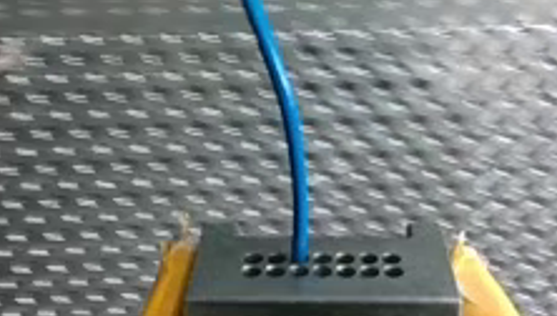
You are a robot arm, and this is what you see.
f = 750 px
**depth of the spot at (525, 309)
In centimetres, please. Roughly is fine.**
45 cm

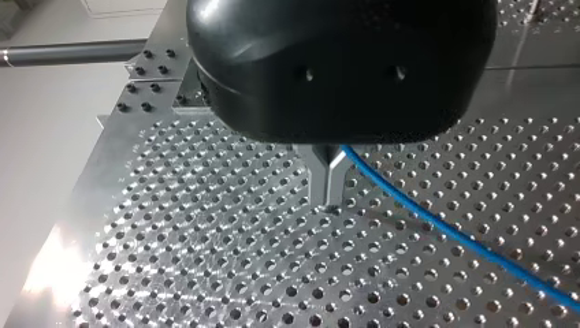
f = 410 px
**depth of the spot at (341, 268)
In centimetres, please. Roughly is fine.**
32 cm

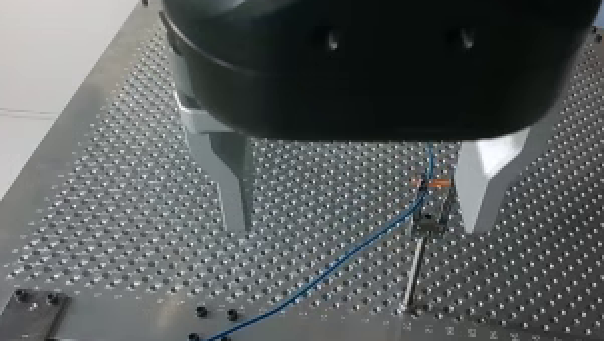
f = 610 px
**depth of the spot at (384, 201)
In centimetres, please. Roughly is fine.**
71 cm

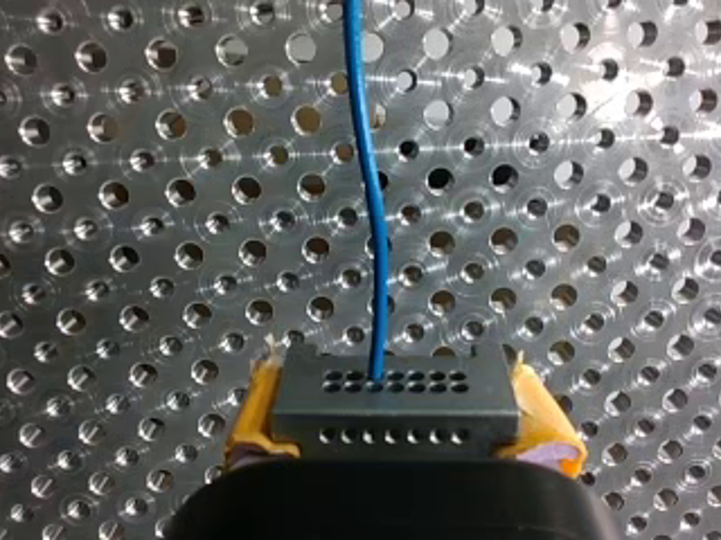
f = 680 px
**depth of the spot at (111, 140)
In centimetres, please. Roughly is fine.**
21 cm

